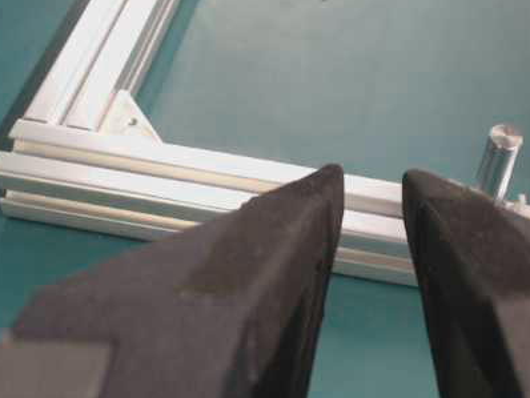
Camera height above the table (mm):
301
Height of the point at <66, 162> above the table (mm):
24
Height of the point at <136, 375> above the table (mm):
244
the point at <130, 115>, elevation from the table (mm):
20
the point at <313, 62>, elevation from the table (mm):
0
